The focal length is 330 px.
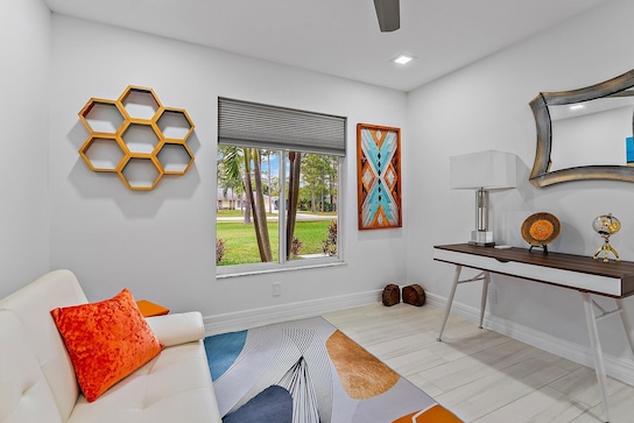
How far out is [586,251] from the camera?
233cm

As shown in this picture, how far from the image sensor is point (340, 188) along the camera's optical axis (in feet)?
12.2

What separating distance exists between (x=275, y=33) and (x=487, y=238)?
249cm

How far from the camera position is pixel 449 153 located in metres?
3.46

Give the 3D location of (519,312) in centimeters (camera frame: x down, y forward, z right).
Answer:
(85, 277, 171)

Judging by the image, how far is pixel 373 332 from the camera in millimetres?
2983

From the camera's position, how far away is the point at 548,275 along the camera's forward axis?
6.69 feet

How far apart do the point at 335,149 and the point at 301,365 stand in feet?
7.07

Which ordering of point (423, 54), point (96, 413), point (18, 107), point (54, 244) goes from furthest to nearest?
point (423, 54), point (54, 244), point (18, 107), point (96, 413)

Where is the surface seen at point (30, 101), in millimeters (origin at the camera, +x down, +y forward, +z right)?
(-681, 2073, -1768)

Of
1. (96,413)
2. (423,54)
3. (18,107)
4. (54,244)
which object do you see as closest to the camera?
(96,413)

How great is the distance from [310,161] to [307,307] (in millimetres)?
1544

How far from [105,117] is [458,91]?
3.23 meters

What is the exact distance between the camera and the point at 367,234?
3.79 m

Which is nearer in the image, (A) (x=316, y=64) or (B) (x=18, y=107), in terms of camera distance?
(B) (x=18, y=107)

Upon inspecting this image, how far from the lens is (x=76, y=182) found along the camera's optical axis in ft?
8.33

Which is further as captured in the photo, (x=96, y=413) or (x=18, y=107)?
(x=18, y=107)

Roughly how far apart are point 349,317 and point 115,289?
81.8 inches

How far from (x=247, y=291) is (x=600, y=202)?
291 centimetres

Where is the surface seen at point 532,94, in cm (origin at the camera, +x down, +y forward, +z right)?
(-97, 266, 179)

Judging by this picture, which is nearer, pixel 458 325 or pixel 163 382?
pixel 163 382

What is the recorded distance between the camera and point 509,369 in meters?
2.31

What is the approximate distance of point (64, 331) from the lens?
1413mm
